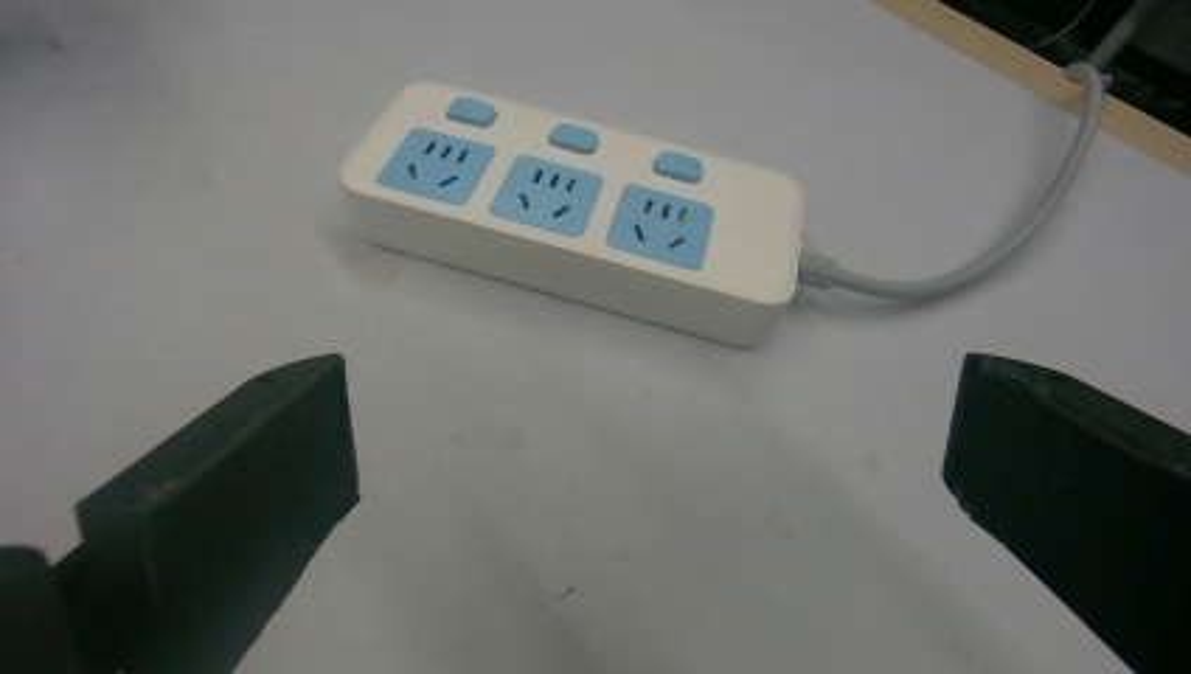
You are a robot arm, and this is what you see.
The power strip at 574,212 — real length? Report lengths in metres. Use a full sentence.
Along its longest axis, the power strip at 574,212 measures 0.163 m.

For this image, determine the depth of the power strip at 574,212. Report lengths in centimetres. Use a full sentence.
The power strip at 574,212 lies at roughly 21.4 cm from the camera.

